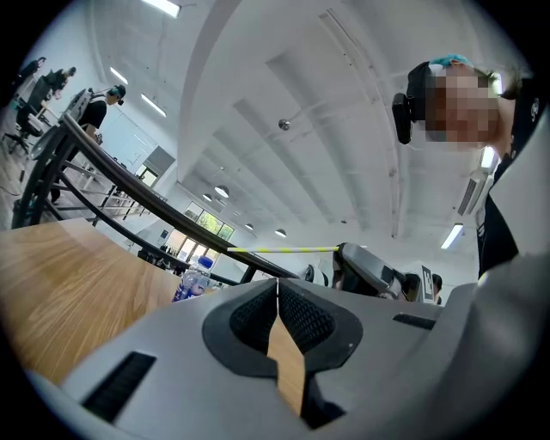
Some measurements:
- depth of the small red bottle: No small red bottle in view
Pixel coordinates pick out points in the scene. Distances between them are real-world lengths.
- straight-line distance the spot at pixel (x=321, y=149) to the spot at pixel (x=200, y=161): 4.9 m
